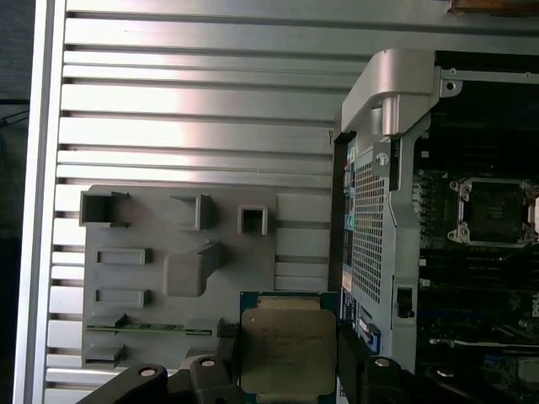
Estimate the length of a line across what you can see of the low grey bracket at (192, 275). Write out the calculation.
True size ≈ 3.4 cm
Endpoints: (192, 250), (192, 296)
Size in the image = 296 - 250 = 46 px
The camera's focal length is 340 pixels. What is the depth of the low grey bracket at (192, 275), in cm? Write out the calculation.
Depth = focal length · true size / size in the image = 340 · 3.4 / 46 = 25.1 cm
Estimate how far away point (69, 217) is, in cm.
39.4
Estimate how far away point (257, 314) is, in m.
0.151
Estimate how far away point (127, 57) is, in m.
0.396
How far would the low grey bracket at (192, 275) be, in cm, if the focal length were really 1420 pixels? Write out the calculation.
Depth = focal length · true size / size in the image = 1420 · 3.4 / 46 = 105.0 cm
